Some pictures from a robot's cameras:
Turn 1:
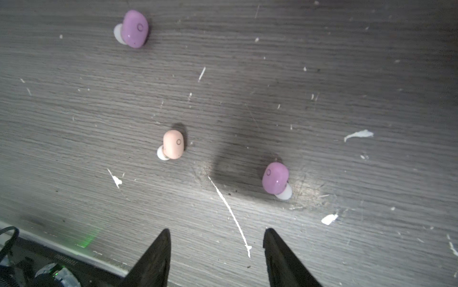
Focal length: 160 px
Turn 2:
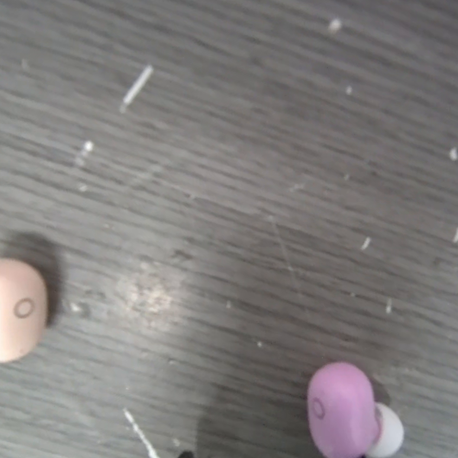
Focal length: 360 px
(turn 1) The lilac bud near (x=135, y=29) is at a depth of 111 mm.
